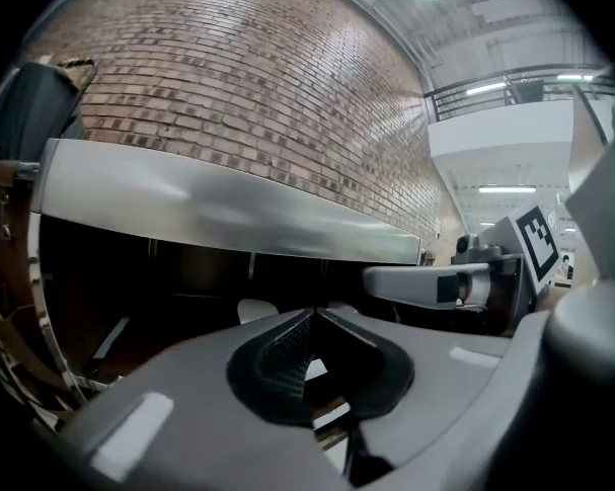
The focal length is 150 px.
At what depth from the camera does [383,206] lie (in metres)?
1.138

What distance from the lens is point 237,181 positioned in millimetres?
138

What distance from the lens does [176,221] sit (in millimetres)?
114

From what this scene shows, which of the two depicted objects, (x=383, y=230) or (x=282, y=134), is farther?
(x=282, y=134)

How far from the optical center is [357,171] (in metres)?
0.936

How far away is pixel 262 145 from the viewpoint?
608mm

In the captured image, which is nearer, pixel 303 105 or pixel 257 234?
pixel 257 234

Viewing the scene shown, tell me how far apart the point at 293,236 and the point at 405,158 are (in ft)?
5.906

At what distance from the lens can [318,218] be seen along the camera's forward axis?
0.193 m

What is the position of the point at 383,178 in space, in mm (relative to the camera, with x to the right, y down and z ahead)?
(622, -545, 1108)

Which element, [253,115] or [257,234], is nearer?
[257,234]

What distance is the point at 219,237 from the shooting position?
13.7cm

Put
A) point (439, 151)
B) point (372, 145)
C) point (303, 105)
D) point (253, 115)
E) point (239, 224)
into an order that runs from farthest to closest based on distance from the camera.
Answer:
point (439, 151) → point (372, 145) → point (303, 105) → point (253, 115) → point (239, 224)

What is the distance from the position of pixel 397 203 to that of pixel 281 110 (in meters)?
1.215

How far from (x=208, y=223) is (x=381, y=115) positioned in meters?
1.657

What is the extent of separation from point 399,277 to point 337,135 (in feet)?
3.336

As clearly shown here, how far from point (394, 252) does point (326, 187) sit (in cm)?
61.9

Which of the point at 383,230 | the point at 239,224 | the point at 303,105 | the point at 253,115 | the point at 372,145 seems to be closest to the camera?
the point at 239,224

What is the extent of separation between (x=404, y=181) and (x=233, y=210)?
170.5 cm

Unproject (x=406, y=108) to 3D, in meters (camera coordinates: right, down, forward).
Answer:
(1.265, -1.734, 1.310)

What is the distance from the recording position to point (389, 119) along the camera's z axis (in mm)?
1111

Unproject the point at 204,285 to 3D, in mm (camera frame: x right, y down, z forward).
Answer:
(-378, 152, 496)

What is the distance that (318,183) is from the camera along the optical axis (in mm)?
788
